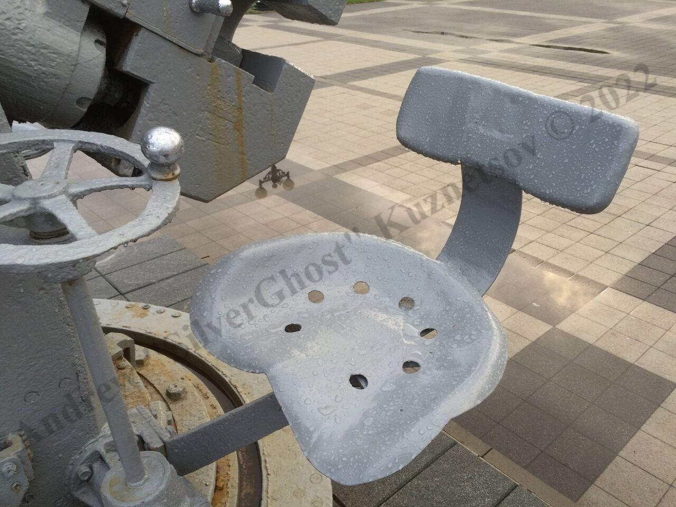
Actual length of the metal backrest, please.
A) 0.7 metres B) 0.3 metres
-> B
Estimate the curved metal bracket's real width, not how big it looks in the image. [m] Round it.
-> 0.1 metres
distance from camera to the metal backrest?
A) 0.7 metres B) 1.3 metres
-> B
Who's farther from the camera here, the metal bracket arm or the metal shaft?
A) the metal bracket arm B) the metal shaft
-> A
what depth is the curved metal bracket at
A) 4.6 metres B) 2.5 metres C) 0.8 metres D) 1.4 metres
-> D
